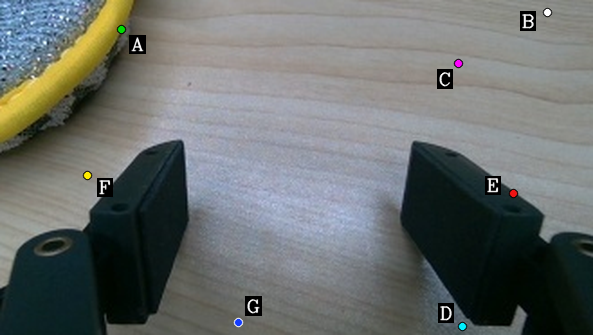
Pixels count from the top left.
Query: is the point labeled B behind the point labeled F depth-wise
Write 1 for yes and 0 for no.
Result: 1
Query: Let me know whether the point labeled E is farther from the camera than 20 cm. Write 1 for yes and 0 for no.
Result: 0
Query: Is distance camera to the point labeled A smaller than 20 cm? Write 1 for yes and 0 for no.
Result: 1
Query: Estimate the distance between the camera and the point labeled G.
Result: 10.1 cm
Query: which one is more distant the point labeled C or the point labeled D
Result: The point labeled C
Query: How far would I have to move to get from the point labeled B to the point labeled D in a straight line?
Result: 12.7 cm
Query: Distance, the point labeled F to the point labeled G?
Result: 6.4 cm
